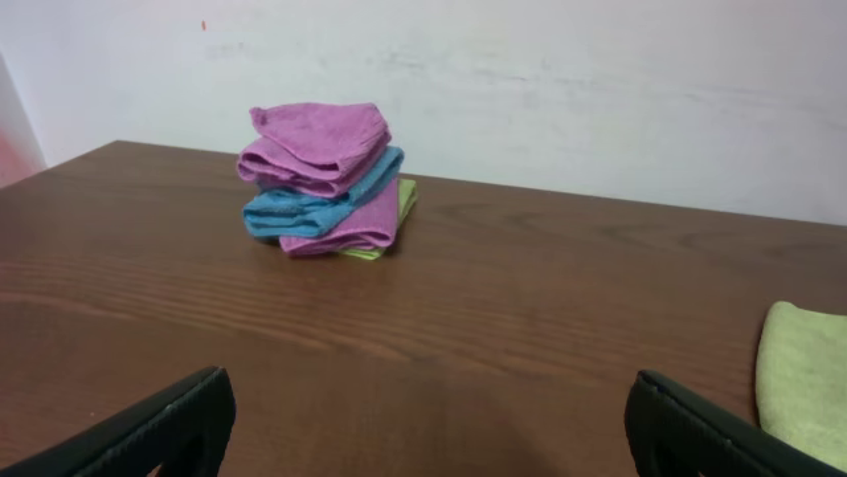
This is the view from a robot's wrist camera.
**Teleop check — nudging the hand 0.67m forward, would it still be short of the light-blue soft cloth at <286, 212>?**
No.

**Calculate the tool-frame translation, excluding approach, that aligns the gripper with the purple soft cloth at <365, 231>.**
0.057m left; 0.101m down.

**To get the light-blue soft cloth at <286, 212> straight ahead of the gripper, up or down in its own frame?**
Down.

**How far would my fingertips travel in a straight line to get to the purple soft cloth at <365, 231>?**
0.321m.

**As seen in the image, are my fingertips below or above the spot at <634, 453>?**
Above.

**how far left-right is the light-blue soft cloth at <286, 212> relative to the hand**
0.132m left.

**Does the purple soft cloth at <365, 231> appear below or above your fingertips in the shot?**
Above.

